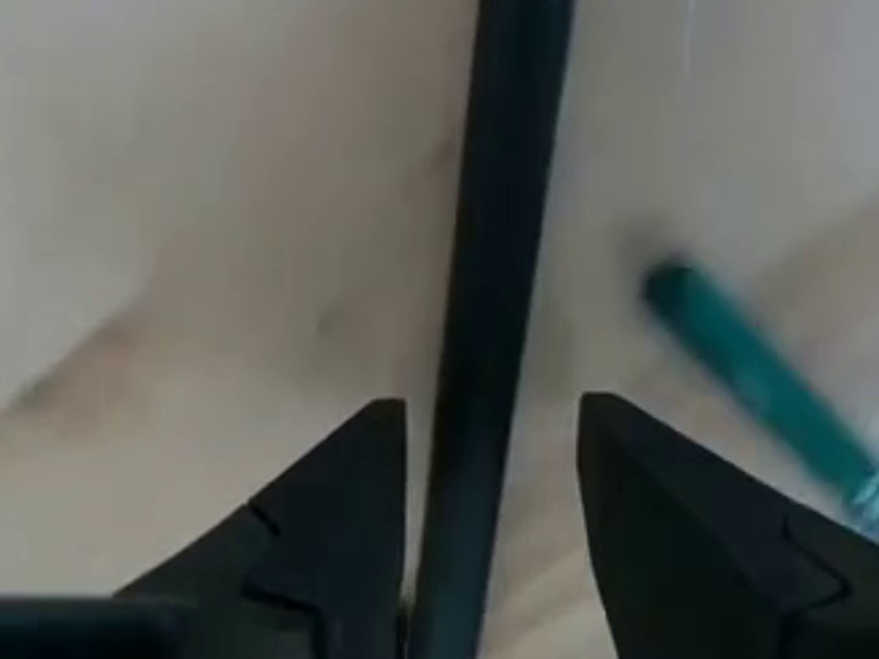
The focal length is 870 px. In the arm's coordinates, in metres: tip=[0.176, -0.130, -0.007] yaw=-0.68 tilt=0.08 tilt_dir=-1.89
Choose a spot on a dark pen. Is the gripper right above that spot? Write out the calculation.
Dark pen: pixel (481, 309)
Spot straight below the gripper: (498, 436)
Gap right in the image ≈ -0.003 m
Gap up in the image ≈ 0.018 m
Image right, in the arm's axes = (cos(yaw), sin(yaw)) = (cos(-0.68), sin(-0.68)) = (0.778, -0.629)
Image up, in the arm's axes = (-sin(yaw), cos(yaw)) = (0.629, 0.778)
Move = gap right · image right + gap up · image up = -0.003 · (0.778, -0.629) + 0.018 · (0.629, 0.778) = (0.009, 0.016) m
Target = tip + move = (0.176, -0.130) + (0.009, 0.016) = (0.185, -0.114) m
Distance to move = √(0.009² + 0.016²) = 0.018 m
Lined up (within 0.02 m)? 0.018 < 0.02, so yes
